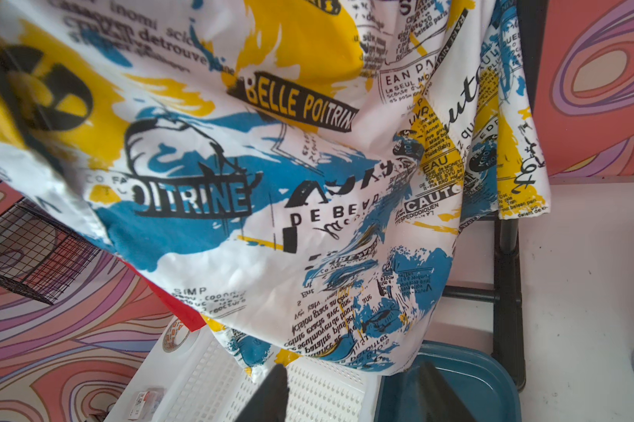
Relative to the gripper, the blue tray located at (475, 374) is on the right.
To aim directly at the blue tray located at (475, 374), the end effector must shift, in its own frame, down.
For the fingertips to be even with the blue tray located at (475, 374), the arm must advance 188 mm.
